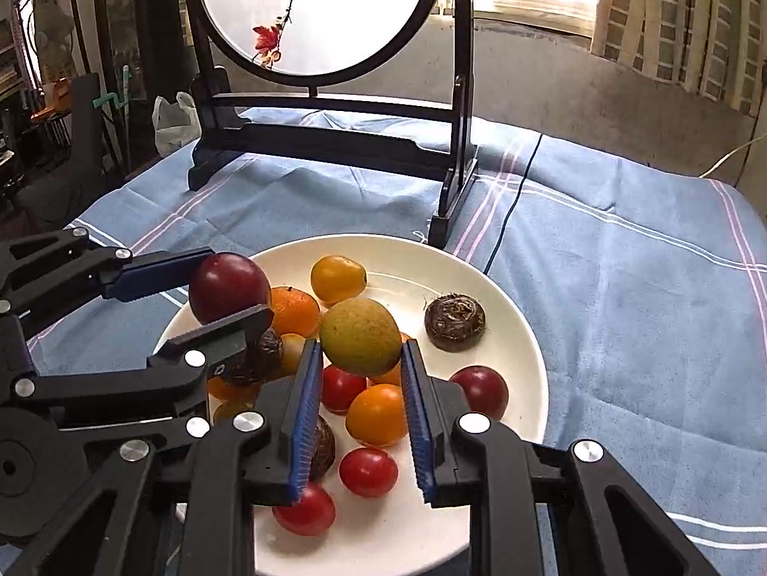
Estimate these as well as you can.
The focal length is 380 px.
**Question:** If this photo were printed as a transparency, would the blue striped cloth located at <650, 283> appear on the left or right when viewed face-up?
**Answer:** Right

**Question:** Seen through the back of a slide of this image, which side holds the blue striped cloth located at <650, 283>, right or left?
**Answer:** Left

